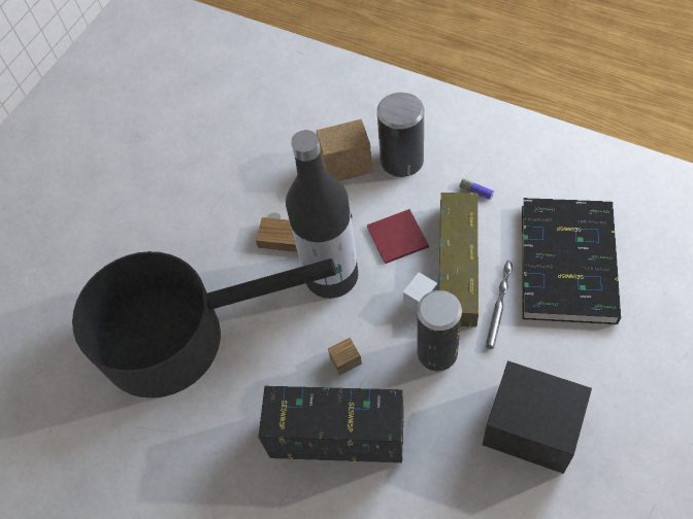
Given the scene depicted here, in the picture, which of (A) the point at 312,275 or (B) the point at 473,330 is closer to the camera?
(A) the point at 312,275

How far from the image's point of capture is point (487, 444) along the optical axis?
0.993 m

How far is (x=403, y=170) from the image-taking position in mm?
1196

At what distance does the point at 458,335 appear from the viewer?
3.245 feet

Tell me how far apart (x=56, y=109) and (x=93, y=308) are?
42.5cm

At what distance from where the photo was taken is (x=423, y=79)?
1309 millimetres

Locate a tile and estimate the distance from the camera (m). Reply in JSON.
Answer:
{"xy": [397, 236], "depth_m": 1.158}

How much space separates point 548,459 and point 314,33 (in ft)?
5.271

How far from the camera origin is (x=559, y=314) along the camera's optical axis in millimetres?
1066

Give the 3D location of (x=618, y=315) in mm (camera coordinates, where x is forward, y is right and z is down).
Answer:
(1052, 355, 73)

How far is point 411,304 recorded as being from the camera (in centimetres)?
108.8

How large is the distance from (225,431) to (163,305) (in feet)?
0.683

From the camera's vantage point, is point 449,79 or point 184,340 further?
point 449,79

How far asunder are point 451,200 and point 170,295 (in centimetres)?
41.5

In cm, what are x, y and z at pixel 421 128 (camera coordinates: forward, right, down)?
(113.6, 10.5, -18.4)

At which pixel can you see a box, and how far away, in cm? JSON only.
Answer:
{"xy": [345, 149], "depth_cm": 116.1}

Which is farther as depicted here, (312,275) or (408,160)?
(408,160)

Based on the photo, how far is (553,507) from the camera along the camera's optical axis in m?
0.960

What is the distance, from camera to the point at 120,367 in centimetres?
109.3
